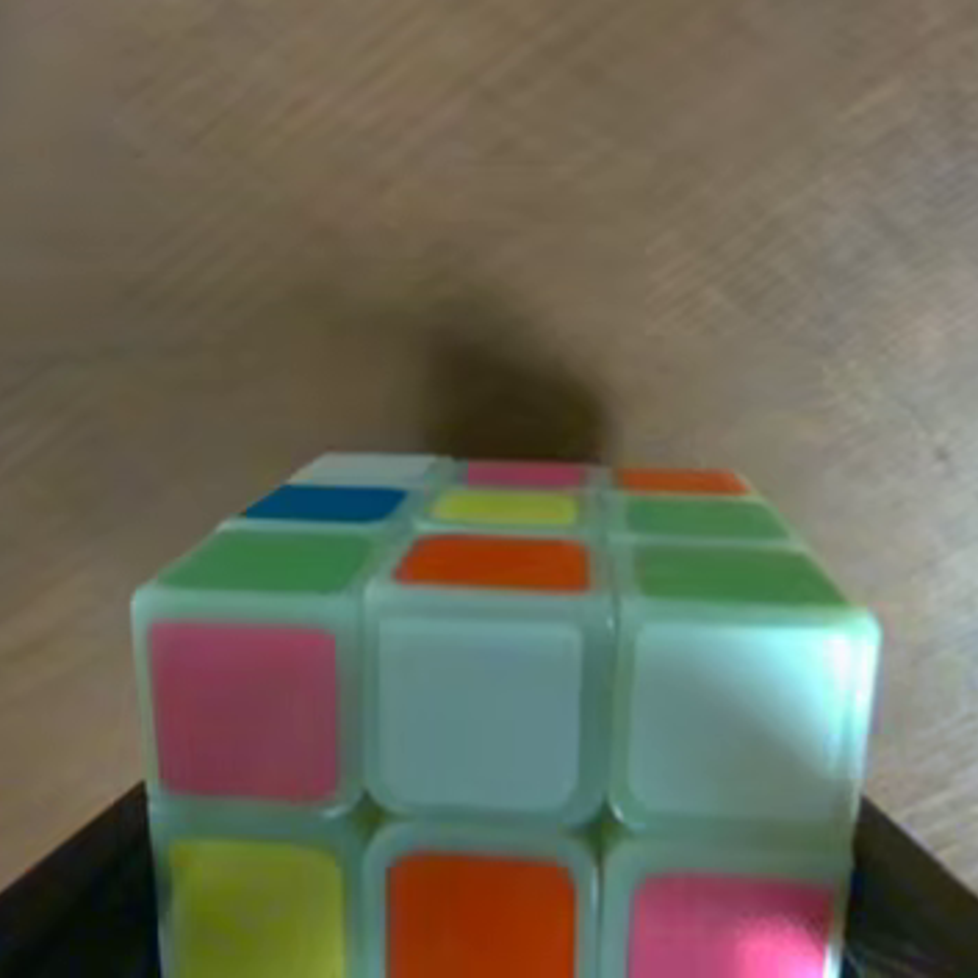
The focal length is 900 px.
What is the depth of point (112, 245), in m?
0.140
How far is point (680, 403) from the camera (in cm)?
13.3
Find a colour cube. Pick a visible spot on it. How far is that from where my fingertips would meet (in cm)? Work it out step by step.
Where the fingertips would meet: pixel (458, 806), depth ≈ 9.5 cm
Colour cube: pixel (508, 669), depth ≈ 6.7 cm
Ahead = object depth - fingertip depth = 6.7 - 9.5 = -2.8 cm
Right of the fingertips ≈ 0.4 cm
Down from the fingertips ≈ -2.0 cm
Straight-line distance = √(ahead² + right² + down²) = √((-2.8)² + 0.4² + (-2.0)²) = 3.5 cm
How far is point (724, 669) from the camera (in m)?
0.066
